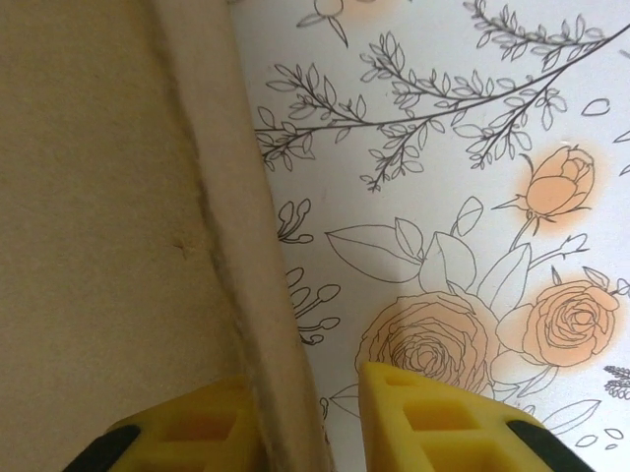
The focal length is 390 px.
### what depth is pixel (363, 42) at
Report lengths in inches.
It's about 3.4 in away.

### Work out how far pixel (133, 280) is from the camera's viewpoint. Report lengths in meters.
0.087 m from the camera.

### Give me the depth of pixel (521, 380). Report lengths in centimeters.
I'd estimate 10.9 cm.

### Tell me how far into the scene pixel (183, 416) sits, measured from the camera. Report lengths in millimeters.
68 mm.

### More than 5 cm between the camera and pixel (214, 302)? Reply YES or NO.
YES

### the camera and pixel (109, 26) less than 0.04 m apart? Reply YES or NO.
NO

